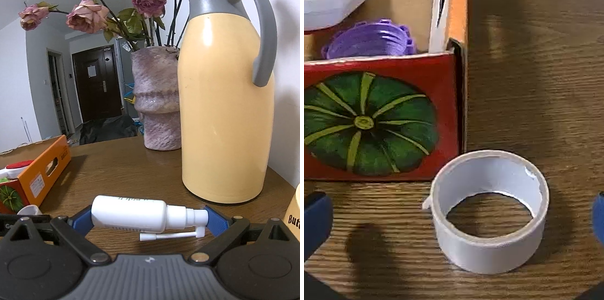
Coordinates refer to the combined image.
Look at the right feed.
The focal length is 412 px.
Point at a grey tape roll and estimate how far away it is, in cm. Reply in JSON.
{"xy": [493, 250], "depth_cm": 13.1}
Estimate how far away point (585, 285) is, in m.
0.138
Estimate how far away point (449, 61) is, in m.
0.135
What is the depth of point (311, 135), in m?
0.156
